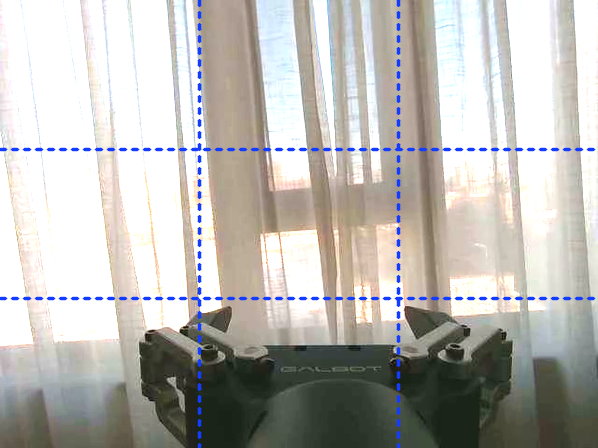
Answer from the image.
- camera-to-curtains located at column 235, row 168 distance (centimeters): 62
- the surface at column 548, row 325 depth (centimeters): 67
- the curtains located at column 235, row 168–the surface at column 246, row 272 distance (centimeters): 18
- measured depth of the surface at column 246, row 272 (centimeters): 63
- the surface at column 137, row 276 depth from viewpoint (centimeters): 64
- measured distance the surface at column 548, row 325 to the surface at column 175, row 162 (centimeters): 73
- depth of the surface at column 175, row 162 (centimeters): 63
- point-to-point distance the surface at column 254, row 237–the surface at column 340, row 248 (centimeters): 15
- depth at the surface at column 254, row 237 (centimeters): 63
